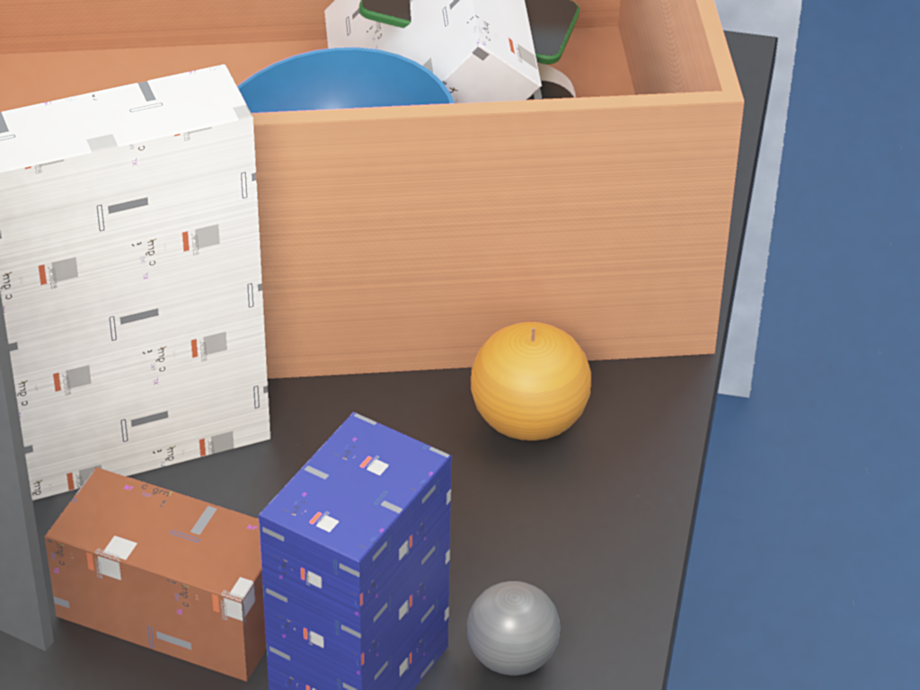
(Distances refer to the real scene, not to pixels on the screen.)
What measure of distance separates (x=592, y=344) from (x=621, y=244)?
0.091 meters

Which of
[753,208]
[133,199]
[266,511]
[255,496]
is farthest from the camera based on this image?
[753,208]

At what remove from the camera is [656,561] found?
1564 millimetres

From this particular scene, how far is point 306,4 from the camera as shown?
1.943m

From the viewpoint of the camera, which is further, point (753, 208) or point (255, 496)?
point (753, 208)

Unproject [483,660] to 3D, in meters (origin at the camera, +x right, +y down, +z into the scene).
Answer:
(0.014, 0.190, 1.472)

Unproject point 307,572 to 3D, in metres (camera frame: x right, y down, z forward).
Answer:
(-0.085, 0.127, 1.366)

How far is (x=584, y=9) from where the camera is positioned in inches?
77.65

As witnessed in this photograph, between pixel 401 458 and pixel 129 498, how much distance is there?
20.0 cm

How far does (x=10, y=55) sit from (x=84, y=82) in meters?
0.072

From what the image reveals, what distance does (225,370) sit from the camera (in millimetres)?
1582

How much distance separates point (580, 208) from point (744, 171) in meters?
0.289

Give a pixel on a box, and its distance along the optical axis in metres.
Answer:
(161, 572), 1.451 metres

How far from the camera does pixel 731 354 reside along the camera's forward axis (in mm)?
2579

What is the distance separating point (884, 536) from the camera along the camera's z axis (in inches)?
97.23

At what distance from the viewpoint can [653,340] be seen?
169.4cm

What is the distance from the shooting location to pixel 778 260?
2781 millimetres

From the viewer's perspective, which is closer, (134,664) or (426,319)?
(134,664)
